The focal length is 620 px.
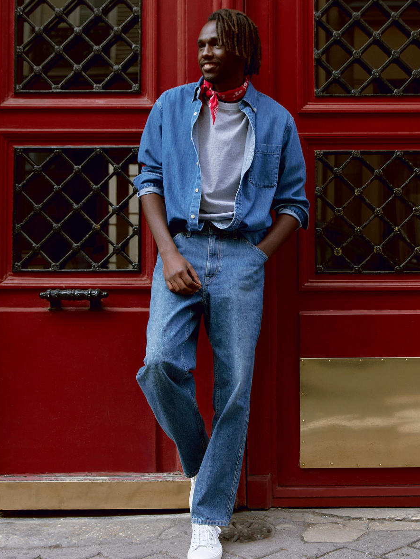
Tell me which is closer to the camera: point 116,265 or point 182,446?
point 182,446

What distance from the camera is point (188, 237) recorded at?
94.0 inches

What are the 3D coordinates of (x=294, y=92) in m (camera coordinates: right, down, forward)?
(0.39, -0.85, 2.81)

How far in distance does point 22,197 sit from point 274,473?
170cm

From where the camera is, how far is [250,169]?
7.86 ft

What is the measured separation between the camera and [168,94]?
2500 millimetres

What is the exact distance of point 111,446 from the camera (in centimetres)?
277

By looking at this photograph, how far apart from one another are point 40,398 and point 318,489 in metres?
1.32

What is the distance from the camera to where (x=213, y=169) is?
239 cm

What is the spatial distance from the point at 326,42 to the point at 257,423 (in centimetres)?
177

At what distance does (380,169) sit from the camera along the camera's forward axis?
112 inches

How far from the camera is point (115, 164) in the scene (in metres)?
2.82

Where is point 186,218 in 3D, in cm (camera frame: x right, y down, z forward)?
(-9, -23, 235)

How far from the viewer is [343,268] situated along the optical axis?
2854mm

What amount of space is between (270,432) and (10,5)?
7.45ft

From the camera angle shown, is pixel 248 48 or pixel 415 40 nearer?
pixel 248 48

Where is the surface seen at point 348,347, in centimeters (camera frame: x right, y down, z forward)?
(63, 31, 280)

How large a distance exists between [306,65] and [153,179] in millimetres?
966

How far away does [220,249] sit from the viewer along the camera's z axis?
7.69 ft

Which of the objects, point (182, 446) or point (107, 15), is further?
point (107, 15)

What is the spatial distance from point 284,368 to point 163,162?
42.8 inches
